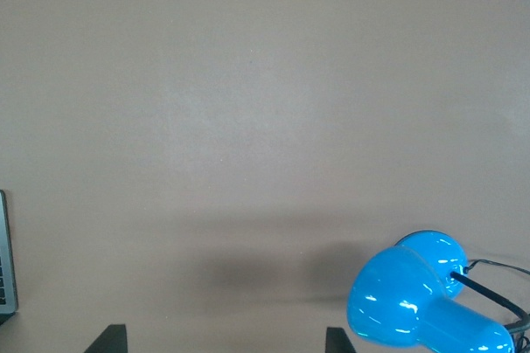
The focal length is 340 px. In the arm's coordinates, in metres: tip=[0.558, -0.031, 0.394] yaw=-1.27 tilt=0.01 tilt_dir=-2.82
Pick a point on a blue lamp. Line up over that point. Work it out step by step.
Blue lamp: pixel (400, 306)
Where the gripper would land: (243, 218)
Gap right in the picture ≈ 0.157 m
Gap up in the picture ≈ -0.055 m
Picture right, in the arm's axes = (cos(yaw), sin(yaw)) = (cos(-1.27), sin(-1.27)) = (0.296, -0.955)
Picture up, in the arm's axes = (-sin(yaw), cos(yaw)) = (0.955, 0.296)
Move = gap right * picture right + gap up * picture up = 0.157 * (0.296, -0.955) + (-0.055) * (0.955, 0.296) = (-0.006, -0.166) m
New position = tip + move = (0.558, -0.031) + (-0.006, -0.166) = (0.552, -0.197) m
Length of the move = sqrt((-0.006)^2 + (-0.166)^2) = 0.166 m
Lined up already (within 0.02 m)? 0.166 >= 0.02, so no
